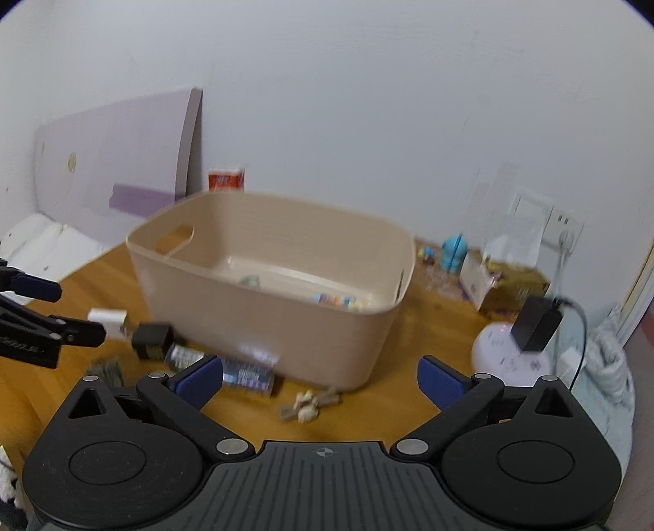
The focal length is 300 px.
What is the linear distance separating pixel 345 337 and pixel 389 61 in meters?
0.547

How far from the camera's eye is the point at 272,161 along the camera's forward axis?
67.9 cm

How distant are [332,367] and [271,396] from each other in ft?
0.236

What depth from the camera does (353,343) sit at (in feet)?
0.788

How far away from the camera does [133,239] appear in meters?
0.284

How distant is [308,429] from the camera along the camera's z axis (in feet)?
0.844

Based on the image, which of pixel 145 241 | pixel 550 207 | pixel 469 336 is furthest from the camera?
pixel 550 207

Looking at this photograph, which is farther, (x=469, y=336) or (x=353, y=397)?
(x=469, y=336)

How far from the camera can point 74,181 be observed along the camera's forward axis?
36.34 inches

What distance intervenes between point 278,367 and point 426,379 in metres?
0.185

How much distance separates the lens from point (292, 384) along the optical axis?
29.7 centimetres

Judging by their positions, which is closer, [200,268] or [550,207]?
[200,268]

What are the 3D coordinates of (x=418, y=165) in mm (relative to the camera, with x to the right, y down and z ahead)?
(190, -245, 558)

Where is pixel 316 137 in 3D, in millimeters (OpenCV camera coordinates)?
(-15, -327, 610)

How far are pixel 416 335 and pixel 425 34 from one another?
0.553 m

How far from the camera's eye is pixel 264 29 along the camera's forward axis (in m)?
0.509

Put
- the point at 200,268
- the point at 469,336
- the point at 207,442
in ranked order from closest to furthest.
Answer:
the point at 207,442, the point at 469,336, the point at 200,268

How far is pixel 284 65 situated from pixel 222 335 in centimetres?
60.1

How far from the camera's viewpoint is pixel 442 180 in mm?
553

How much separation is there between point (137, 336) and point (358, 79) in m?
0.591

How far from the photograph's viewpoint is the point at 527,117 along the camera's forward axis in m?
0.415

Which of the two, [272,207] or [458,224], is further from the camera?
[458,224]

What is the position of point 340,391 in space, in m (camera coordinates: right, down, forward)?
(0.017, 0.102, 0.290)
